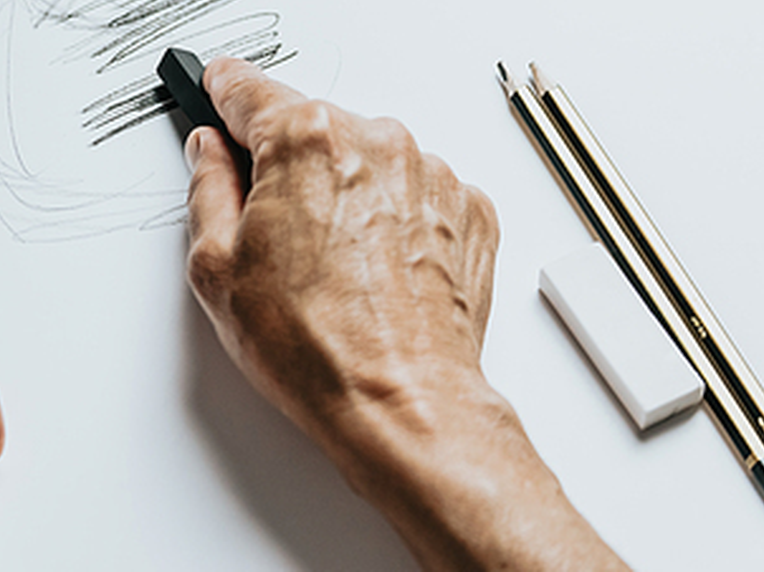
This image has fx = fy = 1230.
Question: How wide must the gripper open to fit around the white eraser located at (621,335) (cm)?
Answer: 2.4cm.

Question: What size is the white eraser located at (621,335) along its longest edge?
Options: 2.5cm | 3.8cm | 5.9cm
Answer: 5.9cm

